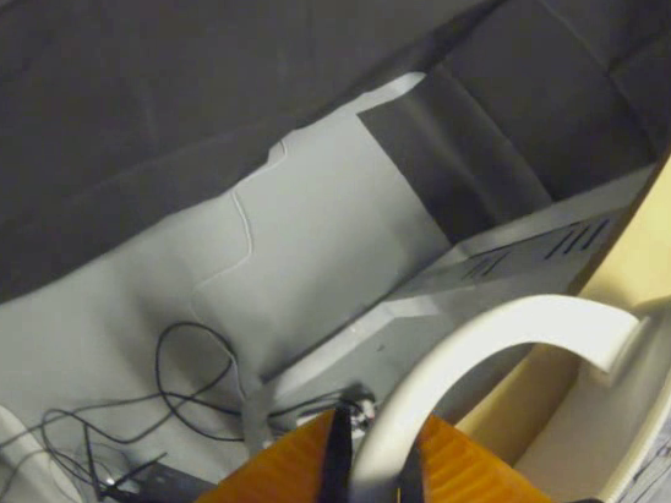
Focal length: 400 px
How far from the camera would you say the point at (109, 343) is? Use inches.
33.8 inches
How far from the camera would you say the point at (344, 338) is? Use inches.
39.8 inches
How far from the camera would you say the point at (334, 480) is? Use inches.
3.6 inches
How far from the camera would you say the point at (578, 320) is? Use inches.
5.1 inches
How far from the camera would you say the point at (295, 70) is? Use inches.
24.1 inches
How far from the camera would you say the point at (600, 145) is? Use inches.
33.8 inches
